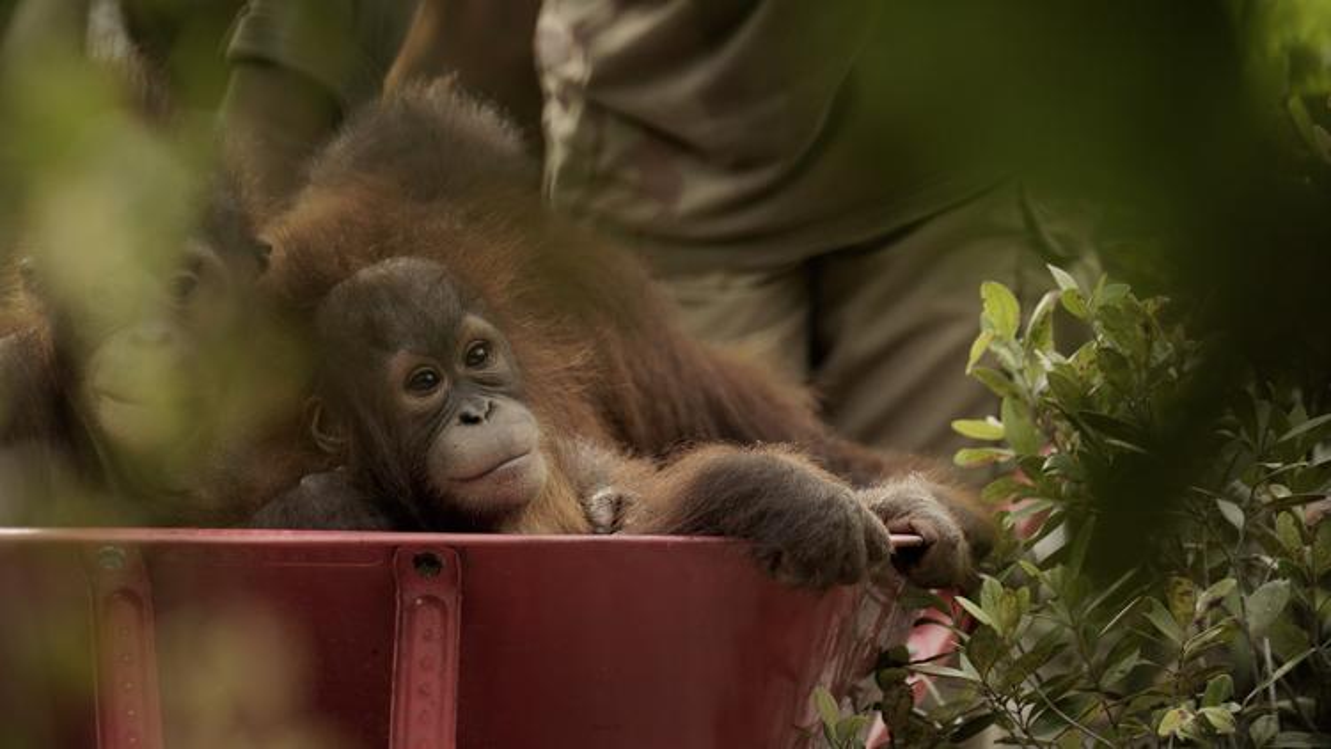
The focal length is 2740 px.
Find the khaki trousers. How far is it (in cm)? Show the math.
Pixel: (877, 320)
Endpoints: (685, 327), (1047, 284)
Span in pixels = √((1047 − 685)² + (327 − 284)²) = 365 px
Physical span ≈ 30.2 cm
Distance = focal length × physical span / span in pixels = 2740 × 30.2 / 365 = 226.7 cm
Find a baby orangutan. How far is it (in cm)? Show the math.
Pixel: (545, 444)
Endpoints: (316, 386), (966, 567)
Span in pixels = √((966 − 316)² + (567 − 386)²) = 675 px
Physical span ≈ 41.2 cm
Distance = focal length × physical span / span in pixels = 2740 × 41.2 / 675 = 167.2 cm
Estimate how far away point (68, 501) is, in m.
1.61
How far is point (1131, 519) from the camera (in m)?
0.81
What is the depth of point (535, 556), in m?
1.39
